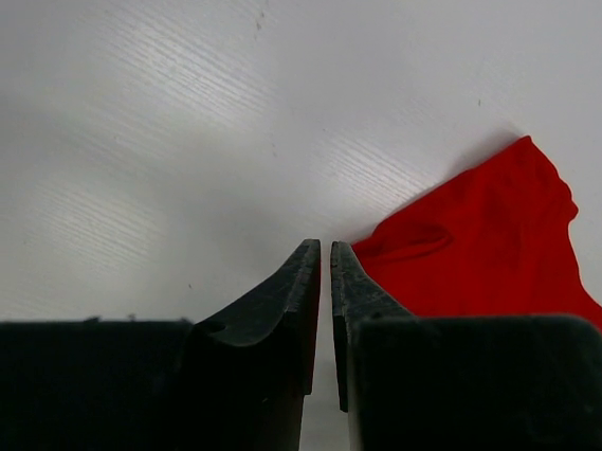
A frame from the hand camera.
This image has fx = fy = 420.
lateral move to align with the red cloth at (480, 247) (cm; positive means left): -12.0
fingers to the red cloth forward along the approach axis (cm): 10.2
